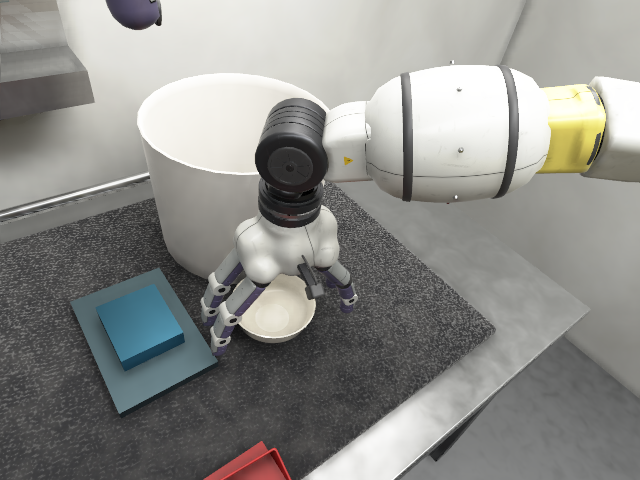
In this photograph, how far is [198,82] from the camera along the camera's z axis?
87.5cm

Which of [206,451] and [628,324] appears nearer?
[206,451]

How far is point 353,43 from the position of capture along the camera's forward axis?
4.195 ft

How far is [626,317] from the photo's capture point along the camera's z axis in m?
1.778

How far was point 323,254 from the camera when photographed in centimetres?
62.3

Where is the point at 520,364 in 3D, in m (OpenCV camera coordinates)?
(0.384, 0.238, 0.845)

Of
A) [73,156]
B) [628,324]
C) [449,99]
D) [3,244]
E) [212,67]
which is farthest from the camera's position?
[628,324]

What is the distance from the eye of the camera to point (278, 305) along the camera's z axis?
83.6cm

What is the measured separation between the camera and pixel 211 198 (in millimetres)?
700

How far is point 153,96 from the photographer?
0.798 m

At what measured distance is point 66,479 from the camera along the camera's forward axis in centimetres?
59.4

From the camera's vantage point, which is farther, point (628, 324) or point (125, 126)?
point (628, 324)

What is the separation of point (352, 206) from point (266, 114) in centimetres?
30.3

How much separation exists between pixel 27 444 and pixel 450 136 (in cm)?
68.8

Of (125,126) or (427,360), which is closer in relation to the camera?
(427,360)

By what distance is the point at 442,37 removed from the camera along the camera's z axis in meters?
1.503

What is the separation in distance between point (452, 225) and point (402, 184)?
699 millimetres

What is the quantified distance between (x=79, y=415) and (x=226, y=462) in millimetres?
231

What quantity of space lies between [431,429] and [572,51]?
4.952 ft

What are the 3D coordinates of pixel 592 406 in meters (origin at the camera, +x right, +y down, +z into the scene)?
(1.110, 0.678, 1.798)

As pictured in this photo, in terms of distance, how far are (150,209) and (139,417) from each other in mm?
479

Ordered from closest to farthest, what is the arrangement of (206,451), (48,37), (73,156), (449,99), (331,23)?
(449,99)
(206,451)
(48,37)
(73,156)
(331,23)

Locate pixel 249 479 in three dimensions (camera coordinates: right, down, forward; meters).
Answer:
(-0.093, 0.315, 0.580)
